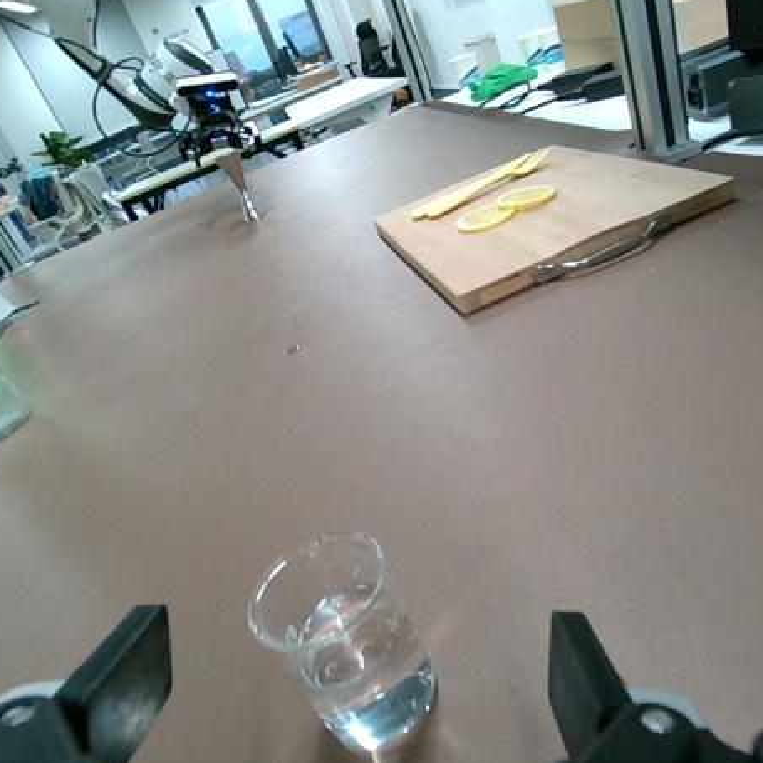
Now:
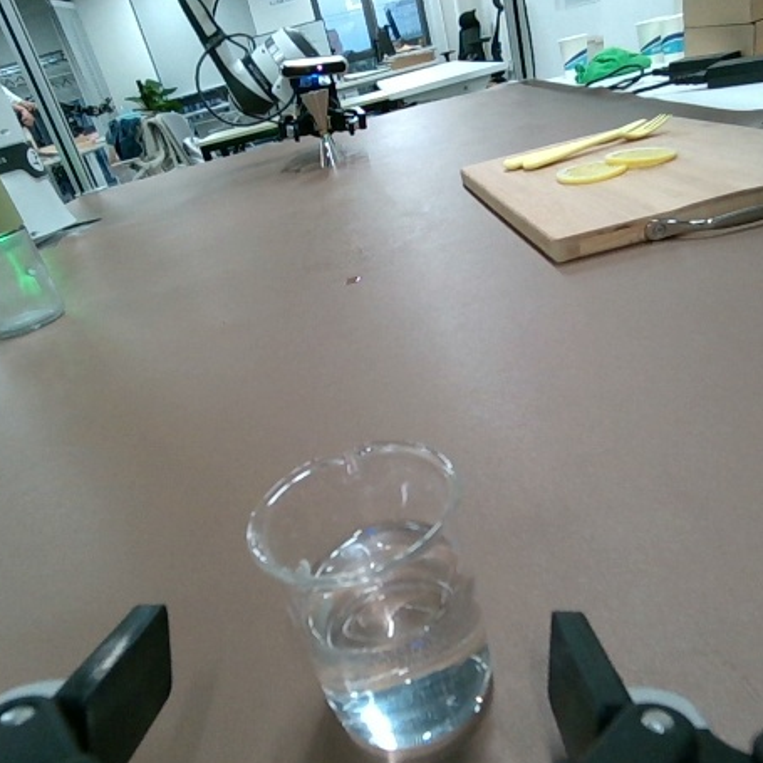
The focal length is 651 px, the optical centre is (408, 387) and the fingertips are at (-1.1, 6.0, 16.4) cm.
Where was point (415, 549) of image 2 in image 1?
[369, 604]
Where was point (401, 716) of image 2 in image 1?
[376, 724]
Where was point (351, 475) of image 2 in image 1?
[313, 559]
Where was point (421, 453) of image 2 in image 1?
[358, 537]
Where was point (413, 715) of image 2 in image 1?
[383, 720]
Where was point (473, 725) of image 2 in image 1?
[427, 719]
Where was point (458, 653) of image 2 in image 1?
[408, 669]
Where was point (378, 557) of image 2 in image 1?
[342, 615]
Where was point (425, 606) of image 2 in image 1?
[381, 641]
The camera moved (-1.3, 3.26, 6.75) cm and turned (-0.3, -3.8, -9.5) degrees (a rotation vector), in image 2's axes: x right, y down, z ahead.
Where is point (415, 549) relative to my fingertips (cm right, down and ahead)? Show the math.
Match in image 1: (369, 604)
Lens distortion: small
Without the rotation = (369, 604) rotated by (0.3, 3.8, 9.5) degrees = (377, 594)
Disparity in y = 594 - 549 = 45 px
Pixels from centre = 594 - 387 = 207 px
Depth = (focal length · move down - pixels from centre · move ahead) / disparity = (651 · 3.26 - 207 · 6.75) / 45 = (2122.26 - 1397.25) / 45 = 725.01 / 45 = 16.1 cm
Right of the camera = (x - centre x) · depth / focal length = (415 - 408) · 16.1 / 651 = 0.2 cm
Down from the camera = (y - centre y) · depth / focal length = (549 - 387) · 16.1 / 651 = 4.0 cm
Offset = (right, down, depth) - fingertips = (0.2, 4.0, 16.1) - (-1.1, 6.0, 16.4) = (1.3, -2.0, -0.3) cm
Between the fingers? no
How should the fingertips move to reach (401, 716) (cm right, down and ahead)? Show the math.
Match in image 1: (376, 724)
Lens distortion: small
Without the rotation = (376, 724) rotated by (0.3, 3.8, 9.5) degrees = (365, 712)
Disparity in x = 365 - 401 = -36 px
Pixels from centre = 365 - 408 = -43 px
Depth = (focal length · move right - pixels from centre · move ahead) / disparity = (651 · (-1.3) - (-43) · 6.75) / (-36) = (-846.3 - (-290.25)) / (-36) = -556.05 / (-36) = 15.4 cm
Right of the camera = (x - centre x) · depth / focal length = (401 - 408) · 15.4 / 651 = -0.2 cm
Down from the camera = (y - centre y) · depth / focal length = (716 - 387) · 15.4 / 651 = 7.8 cm
Offset = (right, down, depth) - fingertips = (-0.2, 7.8, 15.4) - (-1.1, 6.0, 16.4) = (0.9, 1.8, -1.0) cm
Between the fingers? maybe
